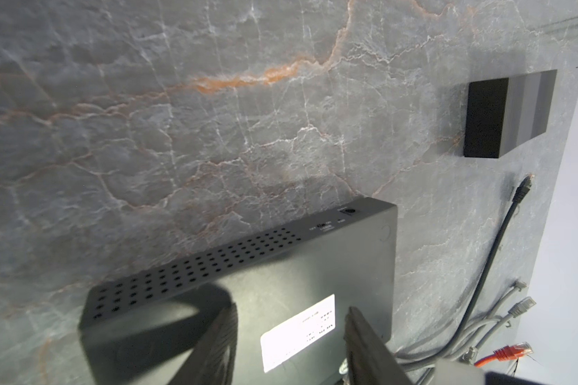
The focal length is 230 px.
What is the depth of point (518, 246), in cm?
41.2
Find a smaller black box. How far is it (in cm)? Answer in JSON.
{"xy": [508, 103], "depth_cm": 20.3}
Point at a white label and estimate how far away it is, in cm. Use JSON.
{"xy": [302, 329], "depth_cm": 12.2}
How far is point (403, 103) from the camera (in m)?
0.173
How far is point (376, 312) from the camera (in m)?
0.157
